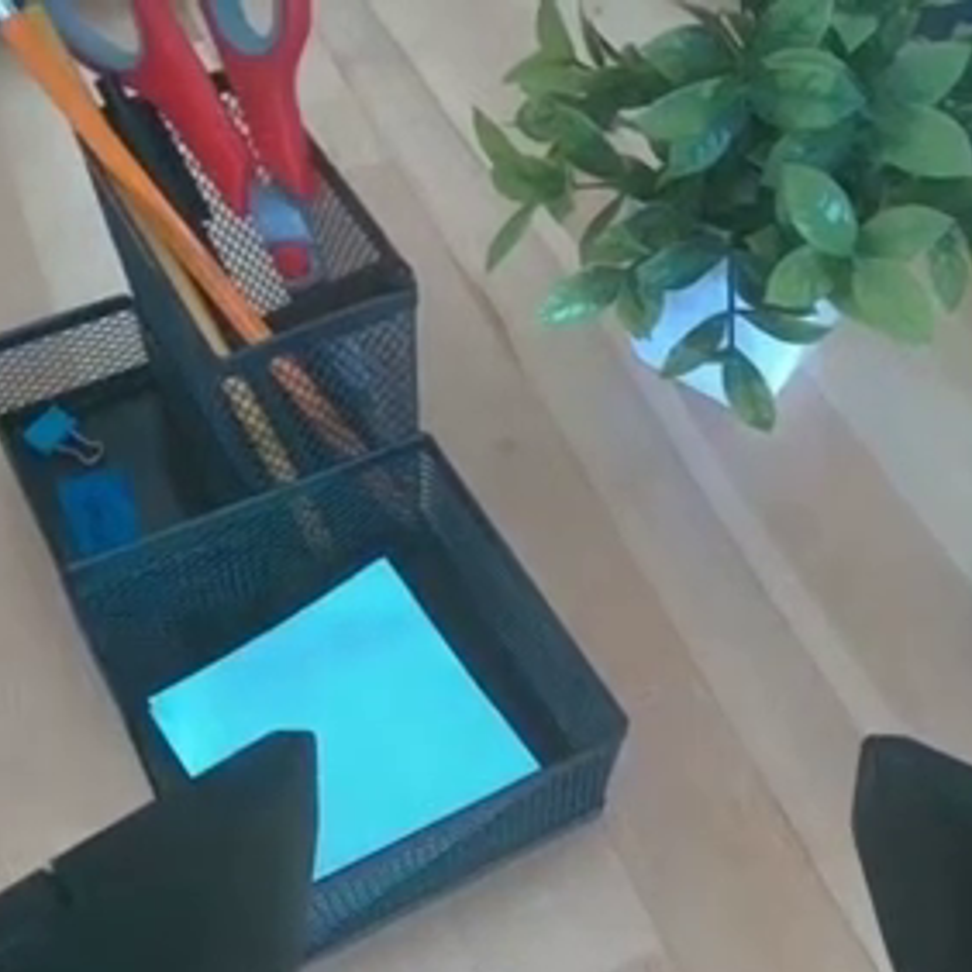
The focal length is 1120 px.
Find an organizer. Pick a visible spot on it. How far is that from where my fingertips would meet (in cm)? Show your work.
Where the fingertips would meet: pixel (598, 809), depth ≈ 10.9 cm
Organizer: pixel (174, 598), depth ≈ 31.3 cm
Ahead = object depth - fingertip depth = 31.3 - 10.9 = 20.4 cm
Right of the fingertips ≈ -9.9 cm
Down from the fingertips ≈ -2.4 cm
Straight-line distance = √(ahead² + right² + down²) = √(20.4² + (-9.9)² + (-2.4)²) = 22.8 cm
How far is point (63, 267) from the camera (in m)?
0.41
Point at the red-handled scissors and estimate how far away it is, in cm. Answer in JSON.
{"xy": [160, 70], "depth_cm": 24.5}
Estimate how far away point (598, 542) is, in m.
0.35
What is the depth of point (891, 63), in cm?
27.1
